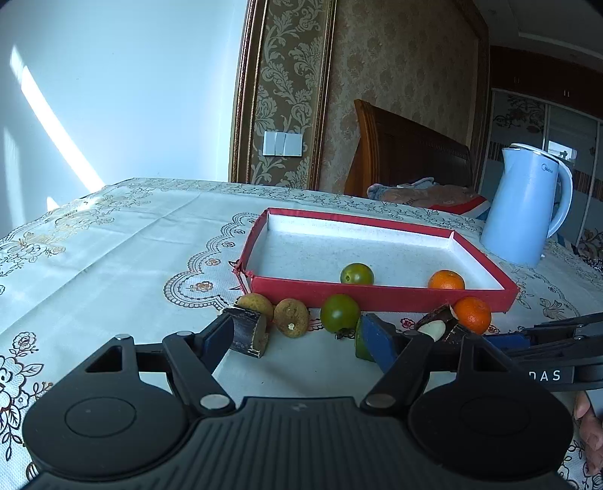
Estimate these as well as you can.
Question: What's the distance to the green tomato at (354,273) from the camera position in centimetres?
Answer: around 27.5 cm

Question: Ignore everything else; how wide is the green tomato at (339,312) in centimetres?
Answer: around 3.2 cm

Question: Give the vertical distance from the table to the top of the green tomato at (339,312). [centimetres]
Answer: around 2.8 cm

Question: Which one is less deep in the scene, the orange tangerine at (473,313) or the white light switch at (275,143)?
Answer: the orange tangerine

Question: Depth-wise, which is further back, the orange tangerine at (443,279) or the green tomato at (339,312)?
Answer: the orange tangerine

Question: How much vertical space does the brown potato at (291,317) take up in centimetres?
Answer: around 2.6 cm

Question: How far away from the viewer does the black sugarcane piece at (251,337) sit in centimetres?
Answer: around 18.4 cm

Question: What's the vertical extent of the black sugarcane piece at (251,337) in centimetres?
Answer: around 3.2 cm

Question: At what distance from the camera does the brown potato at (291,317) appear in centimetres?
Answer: around 21.5 cm

